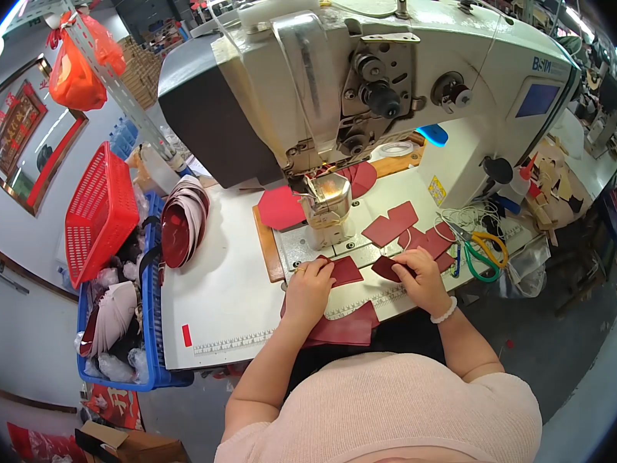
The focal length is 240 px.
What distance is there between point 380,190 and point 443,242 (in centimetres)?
17.9

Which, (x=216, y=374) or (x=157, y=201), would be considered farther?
(x=216, y=374)

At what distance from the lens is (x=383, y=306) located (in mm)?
409

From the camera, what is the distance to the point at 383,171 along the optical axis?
524 millimetres

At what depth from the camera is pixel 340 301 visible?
434 millimetres

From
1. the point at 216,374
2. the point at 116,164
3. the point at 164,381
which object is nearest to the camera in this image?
the point at 164,381

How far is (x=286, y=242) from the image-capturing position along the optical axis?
1.627ft

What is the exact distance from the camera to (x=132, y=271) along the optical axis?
1.687ft

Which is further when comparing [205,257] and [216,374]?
[216,374]

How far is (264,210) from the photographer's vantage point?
51.7cm

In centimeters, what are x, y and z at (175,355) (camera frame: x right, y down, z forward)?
(-30.2, 28.5, 42.6)

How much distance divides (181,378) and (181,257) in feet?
1.067

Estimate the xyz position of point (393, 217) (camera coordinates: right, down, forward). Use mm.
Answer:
(181, -30, 479)

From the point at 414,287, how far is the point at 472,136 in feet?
0.832

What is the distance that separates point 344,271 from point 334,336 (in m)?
0.131

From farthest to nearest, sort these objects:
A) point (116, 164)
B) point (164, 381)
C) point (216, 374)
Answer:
point (216, 374)
point (116, 164)
point (164, 381)

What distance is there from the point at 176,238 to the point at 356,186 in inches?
19.15

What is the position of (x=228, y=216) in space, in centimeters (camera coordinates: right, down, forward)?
(-20.9, -3.9, 59.3)

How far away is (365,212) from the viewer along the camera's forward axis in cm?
49.1

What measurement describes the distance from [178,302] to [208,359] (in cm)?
16.5

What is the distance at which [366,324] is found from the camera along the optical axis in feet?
1.294

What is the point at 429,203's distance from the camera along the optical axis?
1.565 feet
